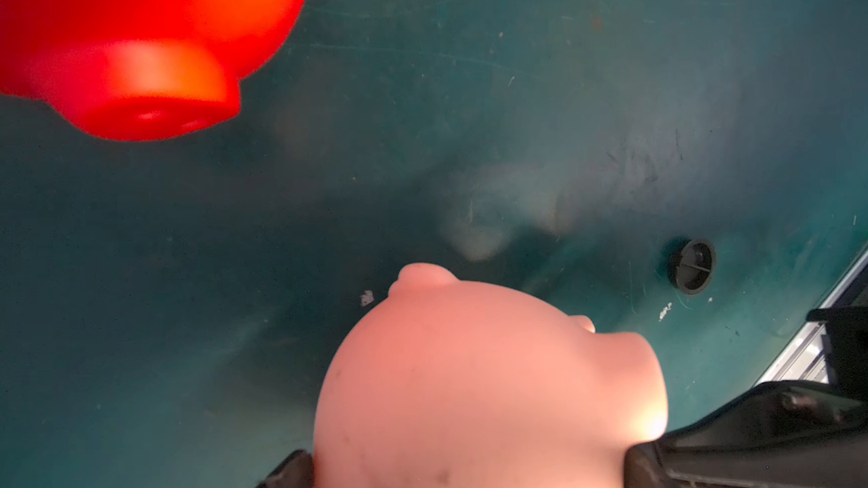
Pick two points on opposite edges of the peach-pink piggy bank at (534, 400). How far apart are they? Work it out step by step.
Physical size: about 9.8 cm
Endpoints: (319, 400), (666, 400)
Size in the image = 666 - 319 = 347 px
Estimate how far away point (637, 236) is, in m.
0.19
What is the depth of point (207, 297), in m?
0.12
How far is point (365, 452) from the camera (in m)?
0.08
